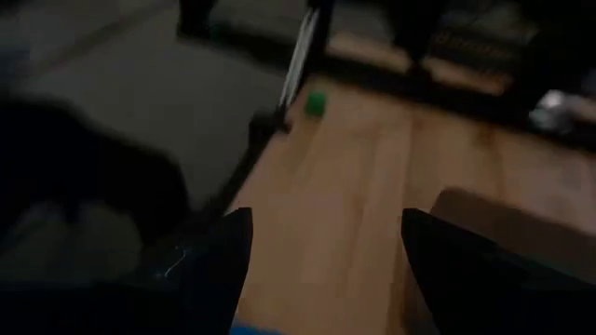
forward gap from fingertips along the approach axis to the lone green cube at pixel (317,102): 38.1 cm
